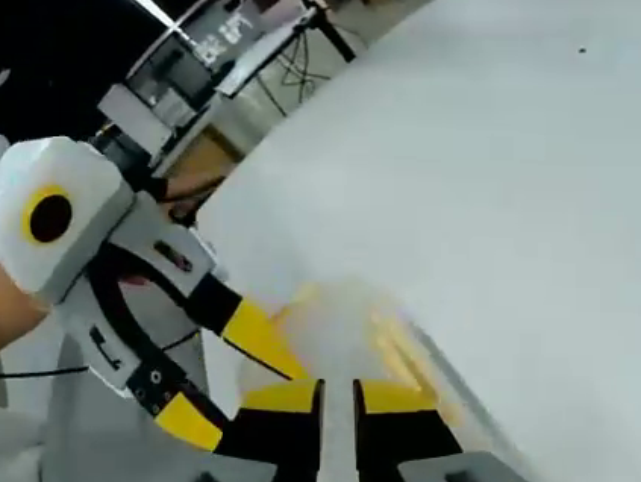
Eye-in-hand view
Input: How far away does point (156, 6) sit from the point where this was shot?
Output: Estimated at 315.0 cm.
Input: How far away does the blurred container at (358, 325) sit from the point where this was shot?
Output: Estimated at 24.9 cm.
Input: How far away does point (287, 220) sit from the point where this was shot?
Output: Estimated at 41.1 cm.
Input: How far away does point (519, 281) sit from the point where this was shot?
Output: Estimated at 18.1 cm.
